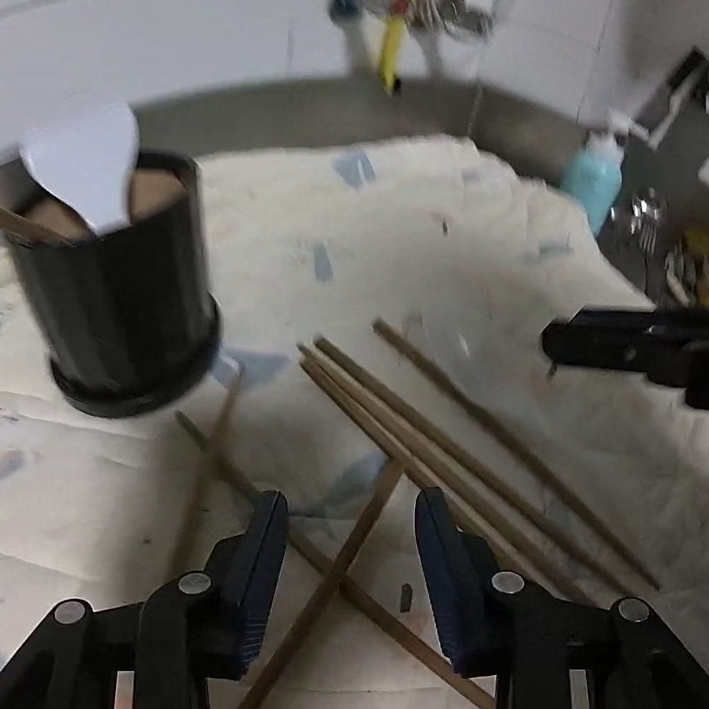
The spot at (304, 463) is 0.0 cm above the work surface.
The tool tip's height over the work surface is 6.8 cm.
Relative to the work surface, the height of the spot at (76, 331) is 6.0 cm.
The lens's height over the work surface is 19.0 cm.
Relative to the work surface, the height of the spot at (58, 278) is 9.1 cm.
